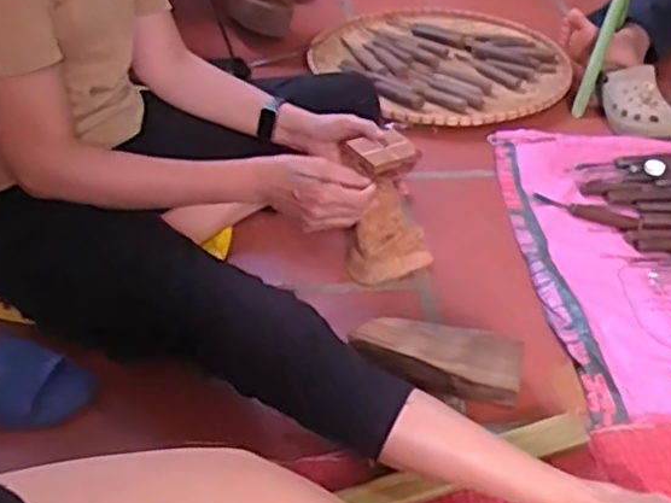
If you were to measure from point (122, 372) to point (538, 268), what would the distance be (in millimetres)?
549

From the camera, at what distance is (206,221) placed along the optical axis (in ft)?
3.35

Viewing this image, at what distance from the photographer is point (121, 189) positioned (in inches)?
32.10

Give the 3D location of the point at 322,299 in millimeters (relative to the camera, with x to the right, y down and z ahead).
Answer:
(-16, 63, 1010)

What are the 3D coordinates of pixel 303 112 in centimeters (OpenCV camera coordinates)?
(-4.1, -18.2, 101.9)

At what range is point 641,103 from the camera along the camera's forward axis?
4.169 feet

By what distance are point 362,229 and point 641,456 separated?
0.43 metres

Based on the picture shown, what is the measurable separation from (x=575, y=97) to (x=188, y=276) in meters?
0.87

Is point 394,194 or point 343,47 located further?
point 343,47

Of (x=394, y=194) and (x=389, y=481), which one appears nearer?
(x=389, y=481)

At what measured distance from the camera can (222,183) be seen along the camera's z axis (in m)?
0.82

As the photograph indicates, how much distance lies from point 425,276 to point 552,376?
0.750ft

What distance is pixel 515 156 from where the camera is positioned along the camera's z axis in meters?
1.24

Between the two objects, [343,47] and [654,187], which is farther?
[343,47]

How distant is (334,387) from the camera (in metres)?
0.76

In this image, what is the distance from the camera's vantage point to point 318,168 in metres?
0.80

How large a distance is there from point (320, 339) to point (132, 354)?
19.8cm

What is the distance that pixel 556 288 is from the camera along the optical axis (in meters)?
0.99

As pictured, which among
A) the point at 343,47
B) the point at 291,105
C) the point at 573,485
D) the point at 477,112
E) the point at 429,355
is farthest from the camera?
the point at 343,47

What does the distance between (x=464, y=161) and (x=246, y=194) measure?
0.50 metres

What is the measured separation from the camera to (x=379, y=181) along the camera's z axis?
95.3cm

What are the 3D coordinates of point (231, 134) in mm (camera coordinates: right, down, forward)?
(-136, -154, 1028)

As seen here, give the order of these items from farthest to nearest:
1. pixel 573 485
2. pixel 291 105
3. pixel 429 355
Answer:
pixel 291 105 → pixel 429 355 → pixel 573 485
